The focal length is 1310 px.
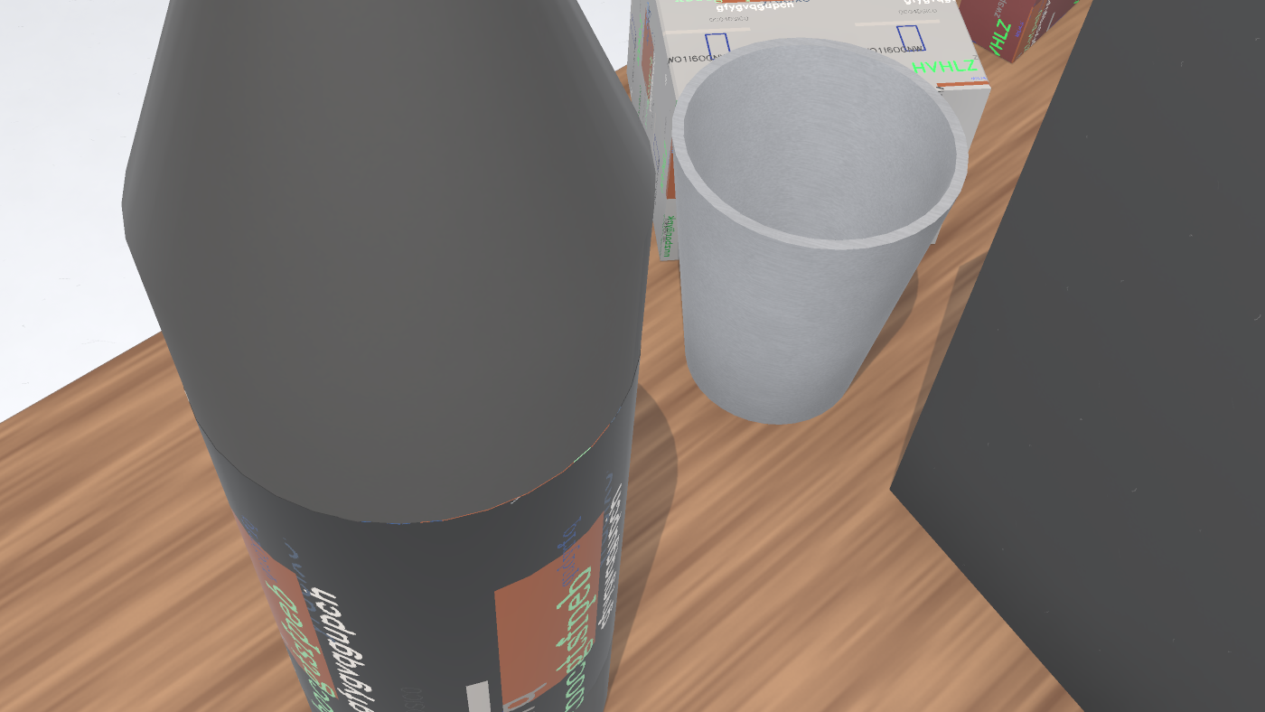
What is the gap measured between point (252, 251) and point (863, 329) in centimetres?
21.9

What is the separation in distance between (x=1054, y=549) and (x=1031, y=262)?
0.264 feet

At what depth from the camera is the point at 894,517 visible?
14.74 inches

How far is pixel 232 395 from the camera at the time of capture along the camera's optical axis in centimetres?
17.9

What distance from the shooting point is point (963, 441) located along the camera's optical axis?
336mm

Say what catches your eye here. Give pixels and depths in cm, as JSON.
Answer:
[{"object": "cup", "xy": [811, 177], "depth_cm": 38.3}]

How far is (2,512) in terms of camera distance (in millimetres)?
360

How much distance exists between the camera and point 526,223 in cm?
16.4

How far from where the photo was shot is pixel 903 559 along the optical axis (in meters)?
0.366

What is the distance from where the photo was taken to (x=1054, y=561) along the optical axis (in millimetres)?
325

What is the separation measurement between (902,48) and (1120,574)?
167 mm

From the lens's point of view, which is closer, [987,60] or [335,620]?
[335,620]

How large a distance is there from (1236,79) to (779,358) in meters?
0.157

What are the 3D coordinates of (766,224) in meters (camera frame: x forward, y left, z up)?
(0.397, -0.041, 0.040)

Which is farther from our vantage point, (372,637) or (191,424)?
(191,424)

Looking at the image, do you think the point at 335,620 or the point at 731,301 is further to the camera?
the point at 731,301

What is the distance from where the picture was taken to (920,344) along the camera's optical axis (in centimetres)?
41.1

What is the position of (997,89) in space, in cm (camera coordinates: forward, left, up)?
(48.3, -13.5, 9.9)
